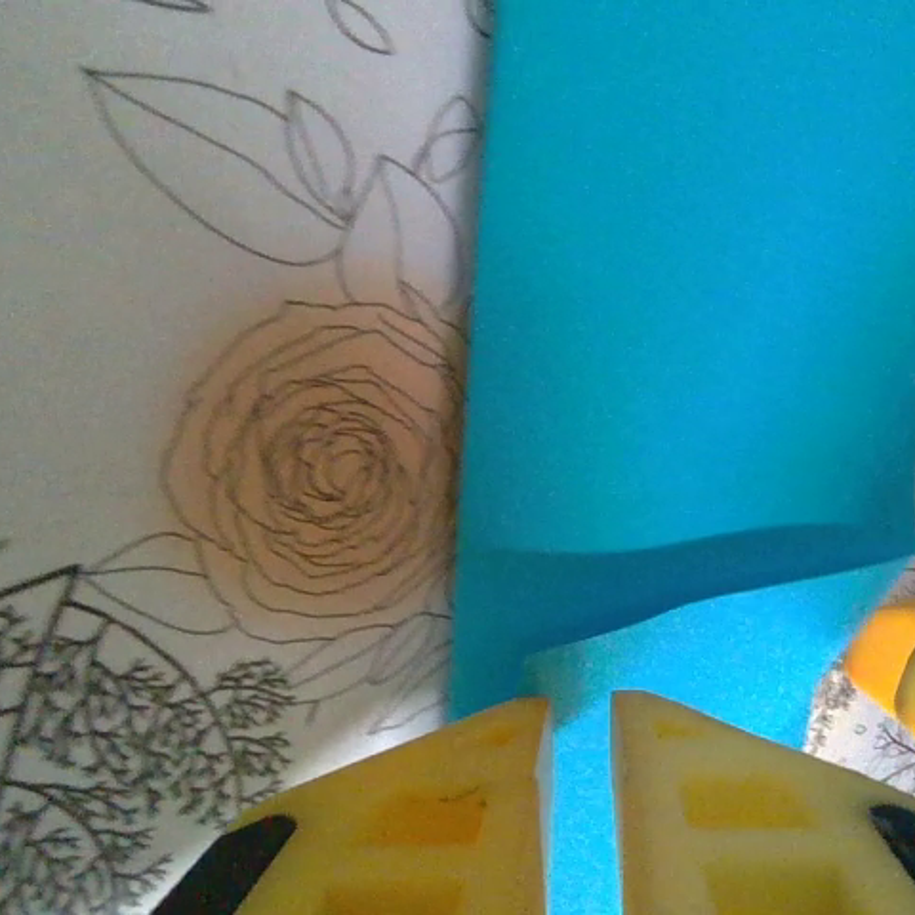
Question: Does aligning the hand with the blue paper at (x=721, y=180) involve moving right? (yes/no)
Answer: yes

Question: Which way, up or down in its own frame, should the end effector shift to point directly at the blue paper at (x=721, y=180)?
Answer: Move the gripper up.

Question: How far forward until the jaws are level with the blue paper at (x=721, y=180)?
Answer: Something like 4.7 cm.

